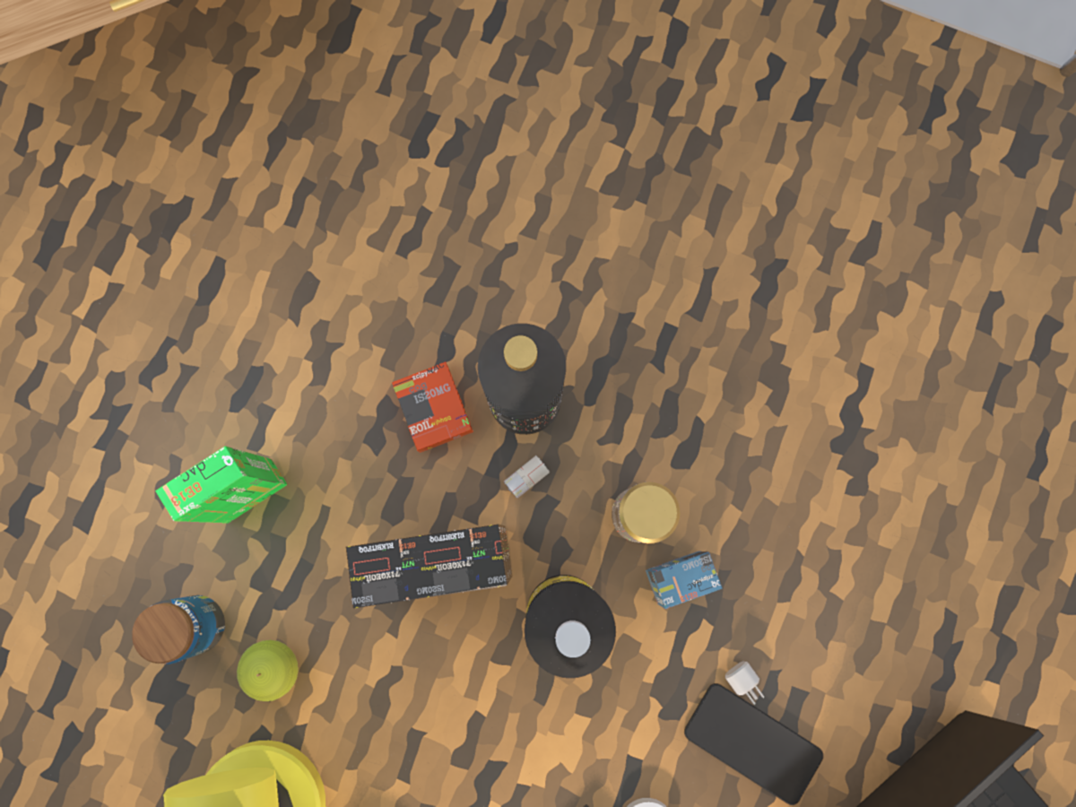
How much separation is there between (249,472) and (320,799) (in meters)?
0.387

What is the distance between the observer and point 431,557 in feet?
3.157

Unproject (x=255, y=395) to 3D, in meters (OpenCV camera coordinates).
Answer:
(-0.347, -0.009, 1.199)

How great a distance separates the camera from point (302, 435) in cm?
119.2

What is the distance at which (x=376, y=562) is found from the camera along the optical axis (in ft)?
3.154

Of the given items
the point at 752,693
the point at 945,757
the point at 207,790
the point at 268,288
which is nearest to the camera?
the point at 207,790

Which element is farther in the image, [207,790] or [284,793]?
[284,793]

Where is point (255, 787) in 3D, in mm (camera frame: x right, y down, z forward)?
(-281, 382, 971)

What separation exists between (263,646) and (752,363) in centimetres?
66.9

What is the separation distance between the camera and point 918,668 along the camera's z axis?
3.791 ft

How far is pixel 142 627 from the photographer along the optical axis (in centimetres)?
104.9

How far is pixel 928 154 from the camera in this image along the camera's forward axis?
4.069ft

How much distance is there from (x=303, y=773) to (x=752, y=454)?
25.25 inches

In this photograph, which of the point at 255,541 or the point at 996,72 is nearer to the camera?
the point at 255,541

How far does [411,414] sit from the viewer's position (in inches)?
45.97

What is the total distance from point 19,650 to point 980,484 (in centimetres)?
116.7

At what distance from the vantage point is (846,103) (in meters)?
1.249
